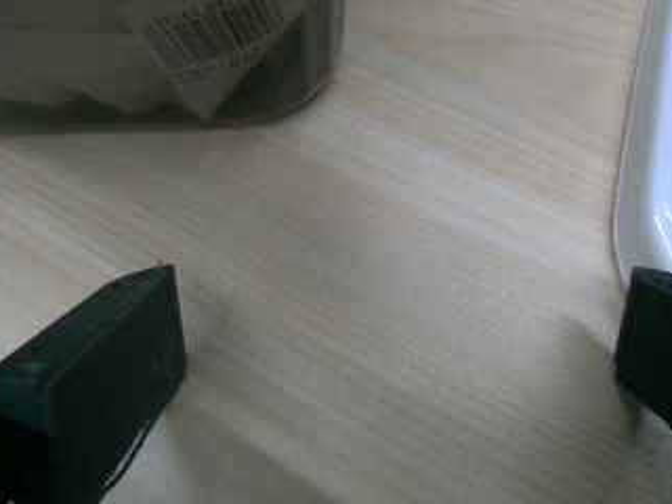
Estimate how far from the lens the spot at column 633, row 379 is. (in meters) 0.081 meters
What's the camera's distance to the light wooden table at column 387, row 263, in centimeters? 10.7 centimeters
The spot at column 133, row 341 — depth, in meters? 0.068 meters
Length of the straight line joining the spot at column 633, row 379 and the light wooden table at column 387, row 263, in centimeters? 5.4 centimeters
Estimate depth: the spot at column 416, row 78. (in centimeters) 13.4 centimeters
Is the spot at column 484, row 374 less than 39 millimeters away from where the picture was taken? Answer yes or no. no
